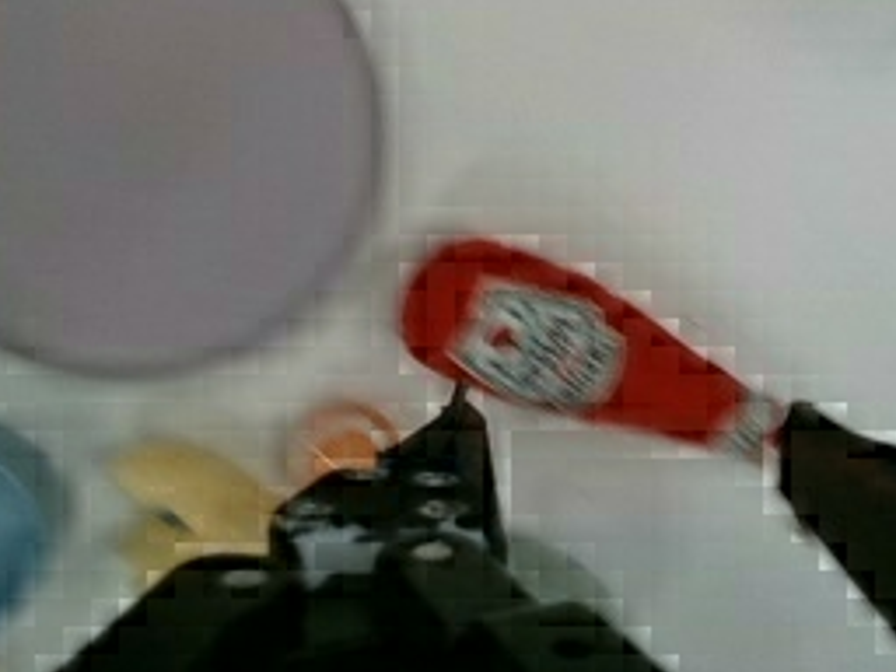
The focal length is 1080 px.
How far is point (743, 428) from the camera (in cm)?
50.9
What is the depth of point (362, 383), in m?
0.538
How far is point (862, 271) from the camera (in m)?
0.538
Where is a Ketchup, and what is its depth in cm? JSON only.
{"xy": [561, 351], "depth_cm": 51.0}
